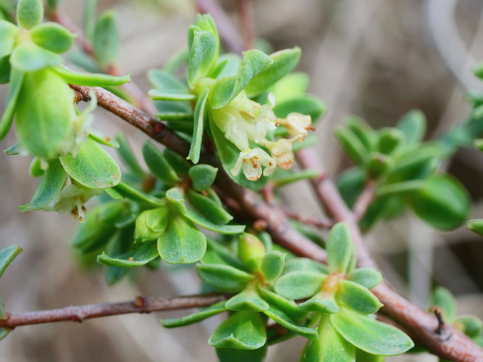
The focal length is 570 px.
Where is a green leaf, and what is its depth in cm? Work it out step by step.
Position in the image: (371, 334)
Edge pixels: (329, 316), (409, 348)
Span in the image = √((409 − 329)² + (348 − 316)²) = 86 px
Actual span ≈ 1.2 cm
Distance from the camera = focal length × actual span / span in the image = 570 × 1.2 / 86 = 8.0 cm
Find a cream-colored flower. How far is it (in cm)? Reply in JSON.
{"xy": [252, 163], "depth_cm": 7.7}
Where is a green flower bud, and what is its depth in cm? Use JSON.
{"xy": [250, 250], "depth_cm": 8.2}
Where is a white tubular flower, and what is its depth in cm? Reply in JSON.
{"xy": [265, 119], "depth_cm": 7.7}
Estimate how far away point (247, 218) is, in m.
0.09
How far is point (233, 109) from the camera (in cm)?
7.7
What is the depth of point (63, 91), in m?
0.07
